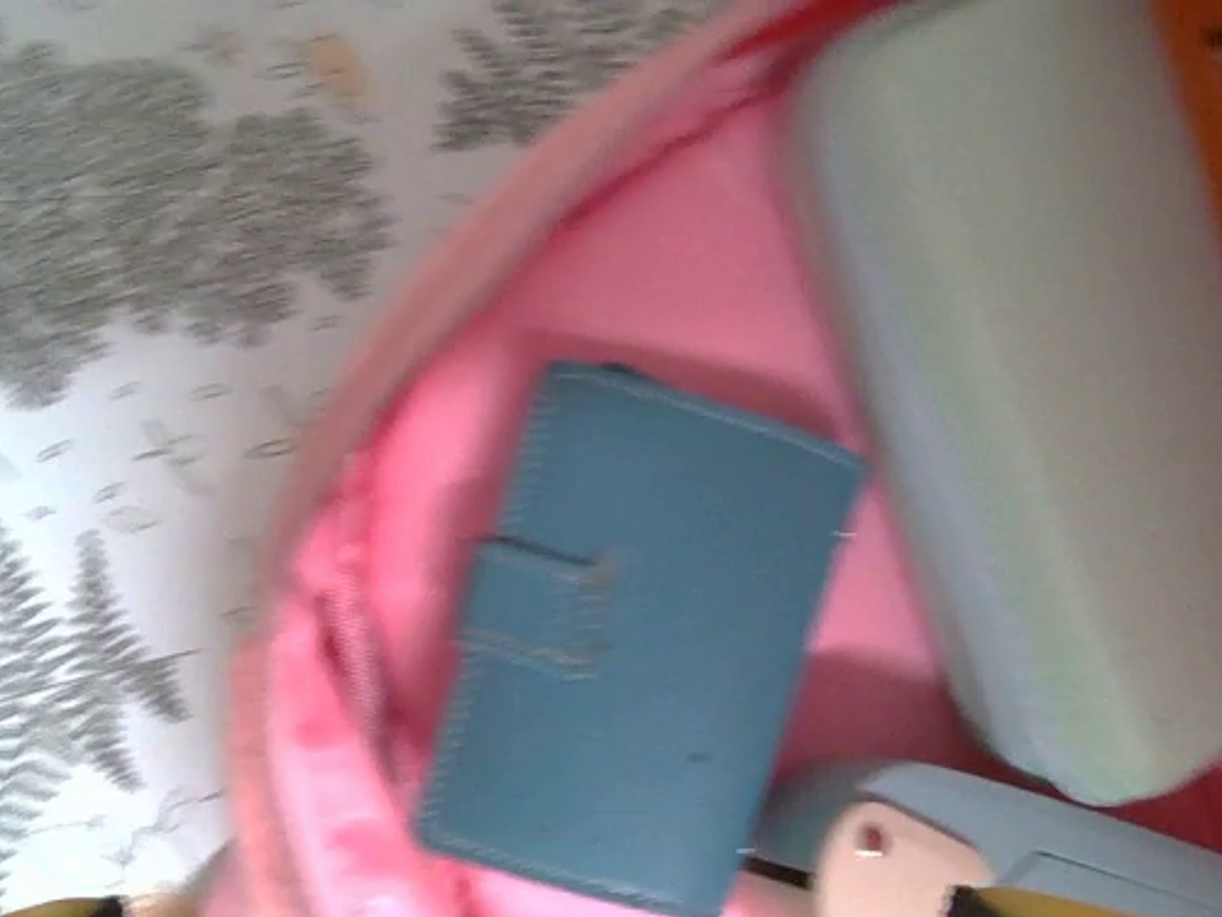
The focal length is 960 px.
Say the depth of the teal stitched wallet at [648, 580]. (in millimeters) roughly 195 mm
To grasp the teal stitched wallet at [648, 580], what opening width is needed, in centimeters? roughly 7.2 cm
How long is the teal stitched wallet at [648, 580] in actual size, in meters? roughly 0.103 m
